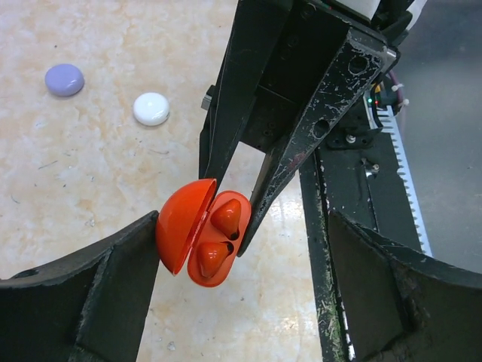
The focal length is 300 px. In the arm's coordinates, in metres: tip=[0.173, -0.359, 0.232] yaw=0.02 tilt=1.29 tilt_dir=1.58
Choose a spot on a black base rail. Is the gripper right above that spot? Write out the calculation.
Black base rail: at (354, 189)
Where the gripper would land: (246, 219)
Gap right in the picture: about 0.151 m
Gap up in the picture: about 0.108 m
Picture right, in the arm's axes = (cos(yaw), sin(yaw)) = (cos(0.02), sin(0.02)) = (1.000, 0.020)
Picture up, in the arm's axes = (-sin(yaw), cos(yaw)) = (-0.020, 1.000)
Move = gap right * picture right + gap up * picture up = 0.151 * (1.000, 0.020) + 0.108 * (-0.020, 1.000) = (0.149, 0.111) m
New position = tip + move = (0.173, -0.359) + (0.149, 0.111) = (0.322, -0.248) m
Length of the move = sqrt(0.149^2 + 0.111^2) = 0.186 m
Lined up (within 0.02 m)? 0.186 >= 0.02, so no
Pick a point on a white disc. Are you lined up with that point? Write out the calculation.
White disc: at (151, 109)
Where the gripper would land: (246, 219)
Gap right in the picture: about -0.125 m
Gap up in the picture: about 0.208 m
Picture right, in the arm's axes = (cos(yaw), sin(yaw)) = (cos(0.02), sin(0.02)) = (1.000, 0.020)
Picture up, in the arm's axes = (-sin(yaw), cos(yaw)) = (-0.020, 1.000)
Move = gap right * picture right + gap up * picture up = -0.125 * (1.000, 0.020) + 0.208 * (-0.020, 1.000) = (-0.129, 0.205) m
New position = tip + move = (0.173, -0.359) + (-0.129, 0.205) = (0.044, -0.154) m
Length of the move = sqrt((-0.129)^2 + 0.205^2) = 0.242 m
Lined up (within 0.02 m)? 0.242 >= 0.02, so no
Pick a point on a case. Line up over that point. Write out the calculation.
Case: at (189, 234)
Where the gripper would land: (246, 219)
Gap right in the picture: about -0.025 m
Gap up in the picture: about -0.012 m
Picture right, in the arm's axes = (cos(yaw), sin(yaw)) = (cos(0.02), sin(0.02)) = (1.000, 0.020)
Picture up, in the arm's axes = (-sin(yaw), cos(yaw)) = (-0.020, 1.000)
Move = gap right * picture right + gap up * picture up = -0.025 * (1.000, 0.020) + (-0.012) * (-0.020, 1.000) = (-0.025, -0.013) m
New position = tip + move = (0.173, -0.359) + (-0.025, -0.013) = (0.148, -0.372) m
Length of the move = sqrt((-0.025)^2 + (-0.013)^2) = 0.028 m
Lined up to begin with (within 0.02 m)? 0.028 >= 0.02, so no
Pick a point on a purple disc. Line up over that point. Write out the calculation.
Purple disc: at (64, 79)
Where the gripper would land: (246, 219)
Gap right in the picture: about -0.250 m
Gap up in the picture: about 0.251 m
Picture right, in the arm's axes = (cos(yaw), sin(yaw)) = (cos(0.02), sin(0.02)) = (1.000, 0.020)
Picture up, in the arm's axes = (-sin(yaw), cos(yaw)) = (-0.020, 1.000)
Move = gap right * picture right + gap up * picture up = -0.250 * (1.000, 0.020) + 0.251 * (-0.020, 1.000) = (-0.255, 0.246) m
New position = tip + move = (0.173, -0.359) + (-0.255, 0.246) = (-0.082, -0.113) m
Length of the move = sqrt((-0.255)^2 + 0.246^2) = 0.354 m
Lined up to begin with (within 0.02 m)? 0.354 >= 0.02, so no
